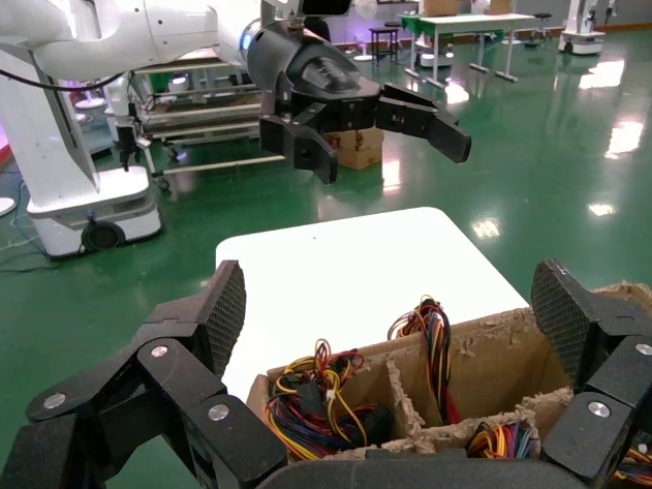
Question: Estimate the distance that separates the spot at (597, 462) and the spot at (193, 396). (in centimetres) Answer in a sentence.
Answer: From the spot at (597, 462) to the spot at (193, 396) it is 7.0cm.

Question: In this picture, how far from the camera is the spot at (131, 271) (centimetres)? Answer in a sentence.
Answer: Along the camera's viewing axis, the spot at (131, 271) is 198.8cm out.

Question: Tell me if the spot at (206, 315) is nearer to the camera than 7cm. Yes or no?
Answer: no

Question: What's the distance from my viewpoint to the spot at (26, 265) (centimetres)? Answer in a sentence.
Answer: The spot at (26, 265) is at a depth of 207.1cm.

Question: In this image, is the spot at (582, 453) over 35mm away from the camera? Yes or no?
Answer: yes

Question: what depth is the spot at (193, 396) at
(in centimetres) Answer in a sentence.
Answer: Measured from the camera, the spot at (193, 396) is 8.7cm away.

